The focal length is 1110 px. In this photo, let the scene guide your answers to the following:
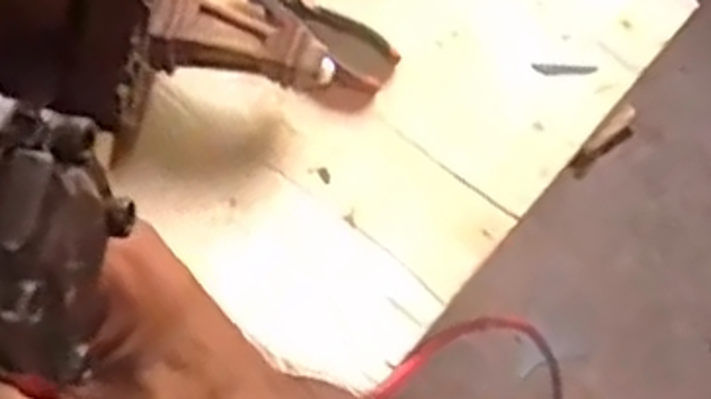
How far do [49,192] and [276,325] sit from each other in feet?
2.58

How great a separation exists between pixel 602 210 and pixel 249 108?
2.248 feet

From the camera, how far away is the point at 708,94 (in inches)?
65.15

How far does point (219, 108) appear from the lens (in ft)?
3.36

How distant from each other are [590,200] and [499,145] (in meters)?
0.54

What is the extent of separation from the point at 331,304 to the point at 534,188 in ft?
0.68

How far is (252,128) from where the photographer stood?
1.02 meters

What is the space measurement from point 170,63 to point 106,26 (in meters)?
0.07

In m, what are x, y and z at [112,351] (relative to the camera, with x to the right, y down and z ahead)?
(-0.058, 0.036, 0.264)

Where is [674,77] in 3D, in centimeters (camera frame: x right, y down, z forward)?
(47.8, -18.3, 165.7)

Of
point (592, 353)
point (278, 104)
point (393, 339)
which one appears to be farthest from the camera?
point (592, 353)

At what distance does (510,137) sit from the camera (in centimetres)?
103.8

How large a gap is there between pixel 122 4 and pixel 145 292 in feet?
2.28

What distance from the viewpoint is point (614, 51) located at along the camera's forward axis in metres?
1.06

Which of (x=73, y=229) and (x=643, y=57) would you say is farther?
(x=643, y=57)

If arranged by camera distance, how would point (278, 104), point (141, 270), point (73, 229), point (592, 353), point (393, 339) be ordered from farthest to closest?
point (592, 353) > point (278, 104) > point (393, 339) > point (141, 270) > point (73, 229)

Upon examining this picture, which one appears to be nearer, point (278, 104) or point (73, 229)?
point (73, 229)

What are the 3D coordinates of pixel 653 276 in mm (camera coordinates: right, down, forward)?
(404, 105, 1503)

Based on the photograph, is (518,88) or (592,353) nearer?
(518,88)

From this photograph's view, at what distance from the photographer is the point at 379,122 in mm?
1017

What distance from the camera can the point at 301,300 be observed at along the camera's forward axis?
38.06 inches

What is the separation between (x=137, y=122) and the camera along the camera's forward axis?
0.99 m

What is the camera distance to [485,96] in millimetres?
1069
